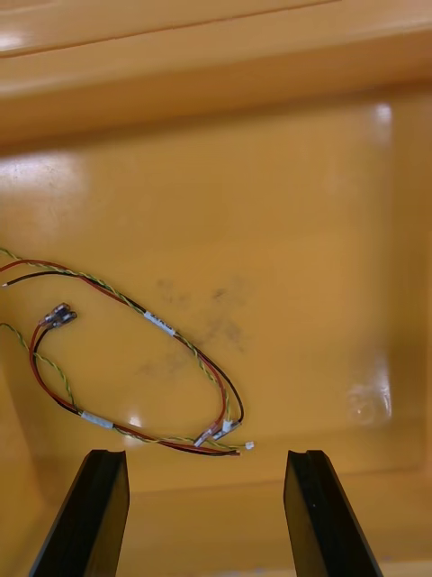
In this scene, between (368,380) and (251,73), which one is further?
(368,380)

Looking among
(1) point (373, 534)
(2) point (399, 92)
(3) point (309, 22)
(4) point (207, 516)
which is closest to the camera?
(3) point (309, 22)

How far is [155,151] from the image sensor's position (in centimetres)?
21.1

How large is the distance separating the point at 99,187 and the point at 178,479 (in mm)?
221

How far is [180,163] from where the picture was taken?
0.697ft

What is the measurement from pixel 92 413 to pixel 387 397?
8.40 inches

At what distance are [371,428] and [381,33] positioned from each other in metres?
0.24

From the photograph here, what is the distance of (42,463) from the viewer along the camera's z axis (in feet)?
0.90

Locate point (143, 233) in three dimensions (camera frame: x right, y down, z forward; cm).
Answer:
(-4.1, -3.5, 22.4)

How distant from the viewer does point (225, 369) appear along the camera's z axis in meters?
0.25

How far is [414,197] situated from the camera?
21.6cm

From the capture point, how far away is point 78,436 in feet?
0.87

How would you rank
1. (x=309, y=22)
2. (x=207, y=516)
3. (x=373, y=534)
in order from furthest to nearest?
(x=207, y=516) → (x=373, y=534) → (x=309, y=22)

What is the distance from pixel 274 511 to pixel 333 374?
10.8cm

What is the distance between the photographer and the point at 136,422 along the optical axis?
0.26 meters

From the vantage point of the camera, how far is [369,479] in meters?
0.27

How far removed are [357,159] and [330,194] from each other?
2.5 centimetres

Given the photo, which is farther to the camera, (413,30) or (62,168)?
(62,168)

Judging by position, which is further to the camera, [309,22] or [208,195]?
[208,195]

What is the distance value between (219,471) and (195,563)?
0.06 m

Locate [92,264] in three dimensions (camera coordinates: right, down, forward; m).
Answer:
(-0.075, -0.015, 0.229)

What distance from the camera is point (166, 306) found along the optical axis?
23.6 cm

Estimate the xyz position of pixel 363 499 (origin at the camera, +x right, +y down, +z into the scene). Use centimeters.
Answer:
(11.1, 15.1, 25.1)
